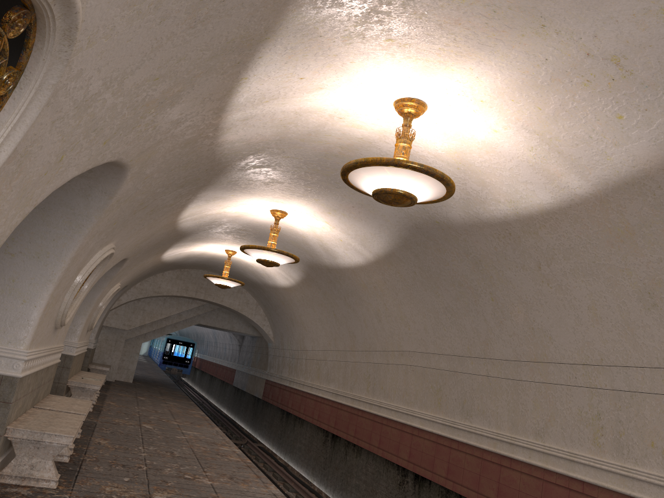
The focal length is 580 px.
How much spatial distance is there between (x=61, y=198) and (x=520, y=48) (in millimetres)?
4079

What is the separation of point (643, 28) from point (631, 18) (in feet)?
0.37

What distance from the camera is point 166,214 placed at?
826 centimetres

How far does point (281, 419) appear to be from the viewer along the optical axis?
55.9 feet

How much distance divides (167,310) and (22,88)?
17529mm

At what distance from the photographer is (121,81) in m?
3.01

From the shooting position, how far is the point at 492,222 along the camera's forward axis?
21.2ft

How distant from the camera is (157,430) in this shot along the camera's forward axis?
10.3 meters

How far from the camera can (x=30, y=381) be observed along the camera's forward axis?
6.26m

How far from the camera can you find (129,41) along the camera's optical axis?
267 cm

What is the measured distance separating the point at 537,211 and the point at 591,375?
6.01ft

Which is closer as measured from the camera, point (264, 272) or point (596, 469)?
point (596, 469)

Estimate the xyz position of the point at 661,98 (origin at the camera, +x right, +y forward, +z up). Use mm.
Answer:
(2267, 3961, 1038)

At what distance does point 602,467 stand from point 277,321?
12900 millimetres

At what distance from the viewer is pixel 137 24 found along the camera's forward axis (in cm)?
258

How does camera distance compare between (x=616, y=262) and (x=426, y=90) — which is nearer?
(x=426, y=90)

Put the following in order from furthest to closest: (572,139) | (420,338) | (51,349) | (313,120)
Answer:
1. (420,338)
2. (51,349)
3. (313,120)
4. (572,139)

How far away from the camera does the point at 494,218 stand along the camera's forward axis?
641cm

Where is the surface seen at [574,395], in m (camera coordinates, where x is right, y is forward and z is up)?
(2.64, 6.24, -1.59)

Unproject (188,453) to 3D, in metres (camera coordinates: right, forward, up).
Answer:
(-2.17, 8.67, -3.08)

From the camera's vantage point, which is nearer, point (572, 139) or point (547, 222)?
point (572, 139)

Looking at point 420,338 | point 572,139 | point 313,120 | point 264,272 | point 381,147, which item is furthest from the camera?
point 264,272

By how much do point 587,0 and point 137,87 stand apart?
8.92 ft
